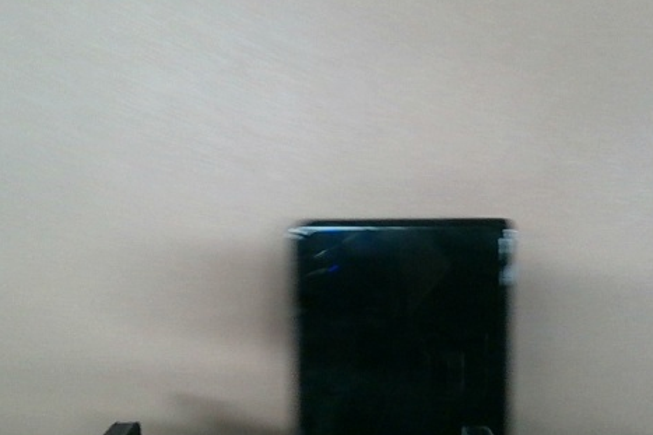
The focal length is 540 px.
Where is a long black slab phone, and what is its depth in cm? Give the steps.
Position in the image: (402, 381)
Edges: (298, 390), (508, 390)
Size in the image = 508 - 298 = 210 px
True size ≈ 6.1 cm
Distance = focal length * true size / size in the image = 540 * 6.1 / 210 = 15.7 cm
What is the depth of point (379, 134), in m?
0.18
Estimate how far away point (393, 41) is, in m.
0.17
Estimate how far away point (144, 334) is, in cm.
18.3
